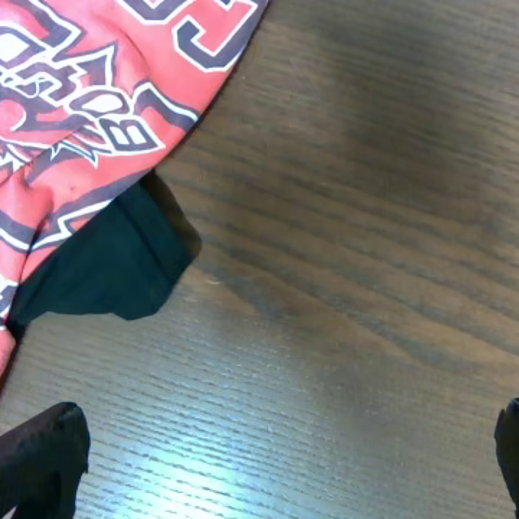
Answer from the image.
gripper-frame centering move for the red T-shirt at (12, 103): Left 4.7 inches; up 1.8 inches.
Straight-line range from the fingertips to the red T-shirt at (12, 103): 7.3 inches.
